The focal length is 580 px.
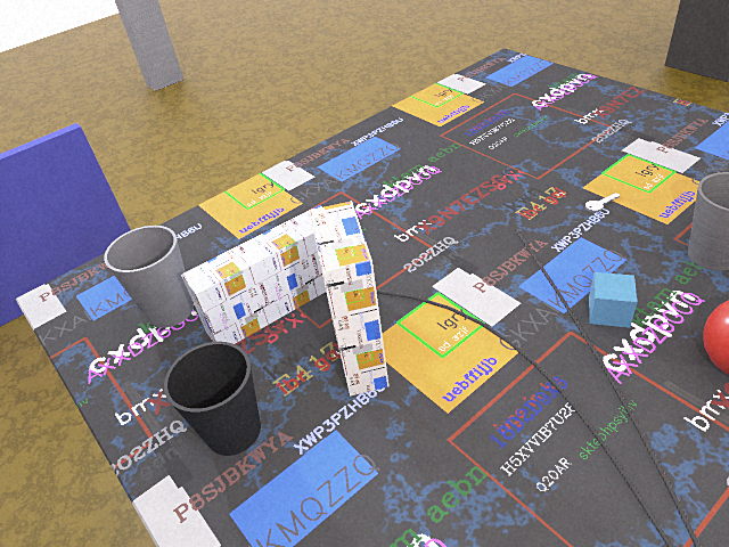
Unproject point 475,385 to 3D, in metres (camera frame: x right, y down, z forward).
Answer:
(0.106, 0.107, 0.556)

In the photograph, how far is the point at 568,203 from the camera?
0.744 metres

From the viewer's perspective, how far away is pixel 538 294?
2.080ft

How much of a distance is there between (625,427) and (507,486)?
120 millimetres

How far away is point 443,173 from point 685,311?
36.2 centimetres

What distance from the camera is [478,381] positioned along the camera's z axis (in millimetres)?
559

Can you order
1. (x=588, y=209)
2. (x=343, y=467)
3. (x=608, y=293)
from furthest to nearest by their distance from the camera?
(x=588, y=209)
(x=608, y=293)
(x=343, y=467)

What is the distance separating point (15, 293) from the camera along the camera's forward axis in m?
1.900

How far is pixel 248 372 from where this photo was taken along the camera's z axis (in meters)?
0.488

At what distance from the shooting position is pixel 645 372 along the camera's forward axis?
547 mm

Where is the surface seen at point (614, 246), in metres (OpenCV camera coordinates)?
(0.289, -0.031, 0.676)

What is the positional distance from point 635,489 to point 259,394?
0.341m

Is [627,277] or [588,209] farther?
[588,209]

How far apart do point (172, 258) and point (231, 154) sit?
2083 mm

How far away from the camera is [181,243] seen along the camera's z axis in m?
0.772

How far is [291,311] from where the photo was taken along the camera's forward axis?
2.149ft

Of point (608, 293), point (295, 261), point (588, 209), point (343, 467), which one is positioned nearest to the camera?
point (343, 467)

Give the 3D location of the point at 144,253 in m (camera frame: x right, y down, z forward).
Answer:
(-0.247, -0.022, 0.656)

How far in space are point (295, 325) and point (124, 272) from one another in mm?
183

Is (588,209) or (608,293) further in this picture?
(588,209)

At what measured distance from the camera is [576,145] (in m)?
0.841

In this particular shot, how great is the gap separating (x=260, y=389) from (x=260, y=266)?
4.85 inches

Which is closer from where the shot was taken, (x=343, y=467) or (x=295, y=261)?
(x=343, y=467)
